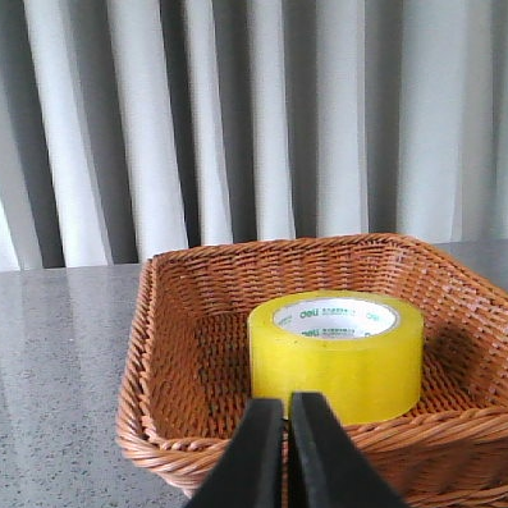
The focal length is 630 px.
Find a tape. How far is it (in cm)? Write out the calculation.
Position in the image: (333, 356)
Edge pixels: (250, 357), (421, 357)
Span in pixels = 421 - 250 = 171 px
Physical span ~ 10.4 cm
Distance from the camera = focal length * physical span / span in pixels = 630 * 10.4 / 171 = 38.3 cm
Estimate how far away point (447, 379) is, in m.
0.420
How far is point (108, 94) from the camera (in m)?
0.754
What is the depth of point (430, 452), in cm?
26.4
